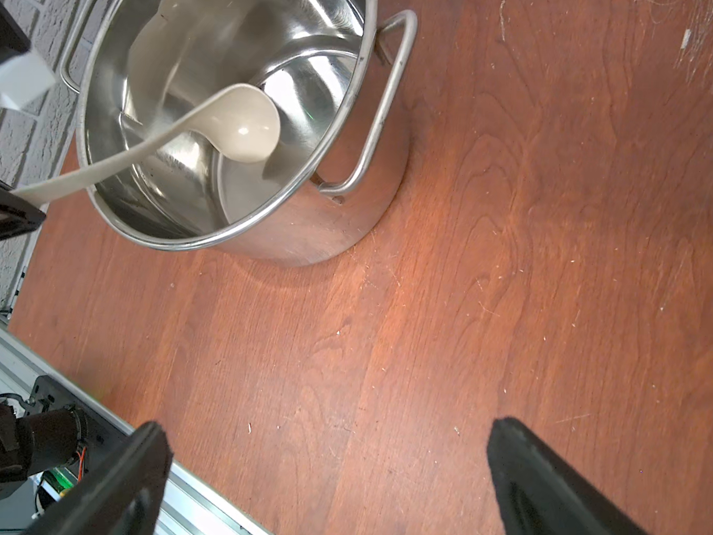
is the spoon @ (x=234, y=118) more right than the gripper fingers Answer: nope
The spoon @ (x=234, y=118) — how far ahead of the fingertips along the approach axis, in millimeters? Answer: 287
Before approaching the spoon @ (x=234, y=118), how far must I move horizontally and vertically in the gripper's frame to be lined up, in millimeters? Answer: 96 to the left / 35 up
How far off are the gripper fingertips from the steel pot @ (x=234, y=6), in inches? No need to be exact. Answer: 15
